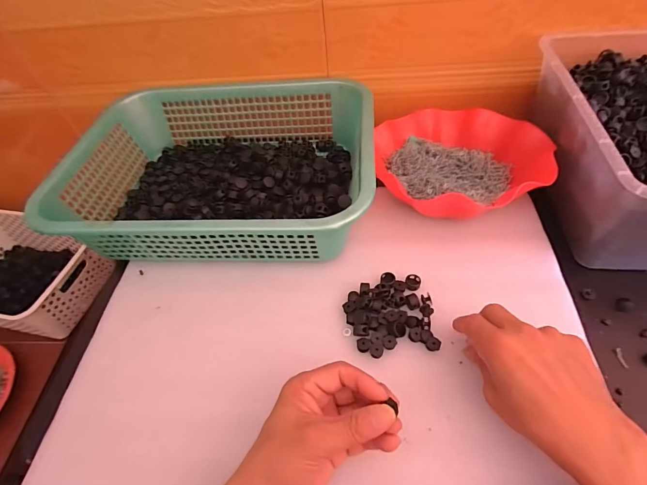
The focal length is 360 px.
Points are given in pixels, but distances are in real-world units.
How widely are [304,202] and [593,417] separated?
0.342m

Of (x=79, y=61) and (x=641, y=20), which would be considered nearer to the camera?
(x=641, y=20)

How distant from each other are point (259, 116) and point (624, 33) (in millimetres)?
506

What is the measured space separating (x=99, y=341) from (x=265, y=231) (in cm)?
23.0

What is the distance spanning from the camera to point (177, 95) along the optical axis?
1.873 feet

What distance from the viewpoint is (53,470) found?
32.7cm

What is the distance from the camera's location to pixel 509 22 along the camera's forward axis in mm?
474

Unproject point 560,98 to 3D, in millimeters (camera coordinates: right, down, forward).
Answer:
(288, -175, 442)

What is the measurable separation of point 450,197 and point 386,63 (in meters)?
0.260

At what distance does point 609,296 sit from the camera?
39.5 centimetres

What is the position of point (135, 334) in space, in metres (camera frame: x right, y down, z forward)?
(-0.210, 0.103, 0.407)

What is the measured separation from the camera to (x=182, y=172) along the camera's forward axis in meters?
0.563

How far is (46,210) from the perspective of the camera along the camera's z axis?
42.2 cm

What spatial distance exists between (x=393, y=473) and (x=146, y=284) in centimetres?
34.1

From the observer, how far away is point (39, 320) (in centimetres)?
61.0

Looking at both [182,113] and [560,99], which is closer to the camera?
[560,99]

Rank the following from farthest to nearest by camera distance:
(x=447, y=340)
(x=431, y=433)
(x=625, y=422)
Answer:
(x=447, y=340) → (x=431, y=433) → (x=625, y=422)

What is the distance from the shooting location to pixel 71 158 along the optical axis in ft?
1.570

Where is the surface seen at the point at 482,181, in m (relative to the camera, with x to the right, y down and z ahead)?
(0.209, -0.080, 0.479)

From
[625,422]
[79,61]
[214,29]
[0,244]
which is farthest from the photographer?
[0,244]

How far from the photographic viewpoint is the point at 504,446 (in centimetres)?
30.5

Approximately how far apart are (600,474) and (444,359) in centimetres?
14.3
